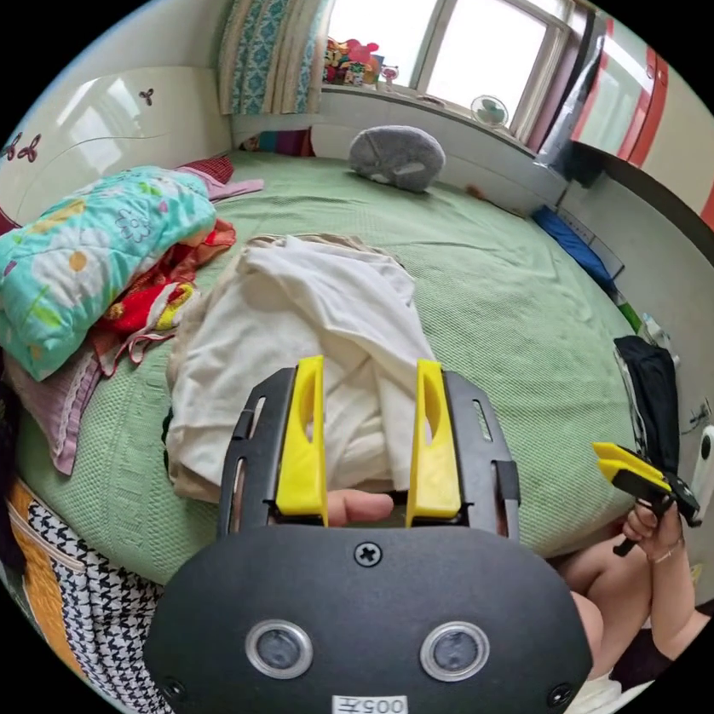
The camera is separated from the spot at pixel (x=575, y=365) by 479 mm.
The estimated depth of the spot at pixel (x=532, y=394) from the camera is 414 mm.
From the lens, the spot at pixel (x=166, y=313) is about 369 mm away.
The range from the camera to the spot at pixel (x=501, y=238) is 929 mm.
From the lens, the spot at pixel (x=537, y=467) is about 321 mm away.
In the real scene, the spot at pixel (x=520, y=307) and the spot at pixel (x=423, y=201) are separated by 795 mm, point to point.
The spot at pixel (x=532, y=394) and the spot at pixel (x=166, y=313) sit about 745 mm from each other.
In terms of distance to the camera, between the spot at pixel (x=423, y=201) and the spot at pixel (x=520, y=307) the larger belongs to the spot at pixel (x=423, y=201).
